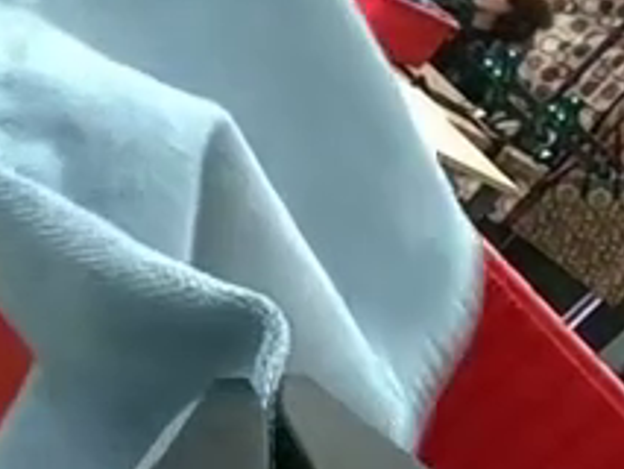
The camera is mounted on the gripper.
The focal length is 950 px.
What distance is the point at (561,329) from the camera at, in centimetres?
about 69.5 centimetres
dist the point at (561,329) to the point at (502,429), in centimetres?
about 8.2 centimetres
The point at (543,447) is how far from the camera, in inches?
about 26.9 inches
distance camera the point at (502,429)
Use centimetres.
about 70.2 centimetres
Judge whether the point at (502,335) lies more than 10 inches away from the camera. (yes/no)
yes
